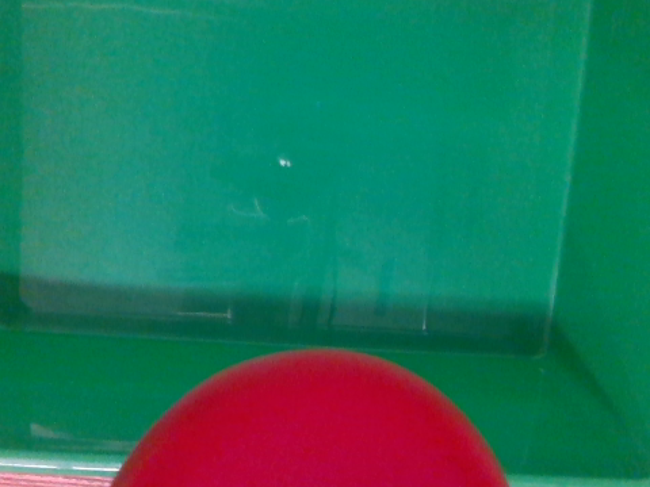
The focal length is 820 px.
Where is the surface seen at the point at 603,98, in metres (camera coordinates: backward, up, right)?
(-0.470, 0.082, 0.156)

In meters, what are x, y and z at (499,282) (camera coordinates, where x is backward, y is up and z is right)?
(-0.509, -0.024, 0.106)

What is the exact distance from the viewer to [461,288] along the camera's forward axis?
20.02 inches

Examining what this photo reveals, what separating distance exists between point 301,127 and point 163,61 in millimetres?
88

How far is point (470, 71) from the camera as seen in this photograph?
48.4cm

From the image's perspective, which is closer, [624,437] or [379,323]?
[624,437]

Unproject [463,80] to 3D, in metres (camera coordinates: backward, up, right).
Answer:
(-0.484, 0.095, 0.081)

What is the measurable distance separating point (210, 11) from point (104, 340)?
20.5cm

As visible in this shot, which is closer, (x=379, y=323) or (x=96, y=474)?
(x=96, y=474)

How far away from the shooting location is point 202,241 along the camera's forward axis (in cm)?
49.5

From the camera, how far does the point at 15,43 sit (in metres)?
0.468

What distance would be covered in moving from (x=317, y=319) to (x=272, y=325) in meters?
0.028

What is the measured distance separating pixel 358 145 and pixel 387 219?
0.048m

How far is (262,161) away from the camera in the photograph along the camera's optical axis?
48.7cm

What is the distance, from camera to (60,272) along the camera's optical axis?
0.494m

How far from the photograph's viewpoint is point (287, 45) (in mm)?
476

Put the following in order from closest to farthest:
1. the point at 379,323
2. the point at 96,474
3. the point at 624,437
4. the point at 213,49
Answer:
the point at 96,474, the point at 624,437, the point at 213,49, the point at 379,323

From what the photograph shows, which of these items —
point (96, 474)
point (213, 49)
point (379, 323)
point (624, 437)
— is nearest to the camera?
point (96, 474)

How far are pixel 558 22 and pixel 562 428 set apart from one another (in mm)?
229

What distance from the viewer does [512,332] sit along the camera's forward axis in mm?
516

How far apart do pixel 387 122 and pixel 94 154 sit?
0.569ft

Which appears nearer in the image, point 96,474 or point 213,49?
point 96,474

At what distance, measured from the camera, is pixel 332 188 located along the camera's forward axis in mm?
492
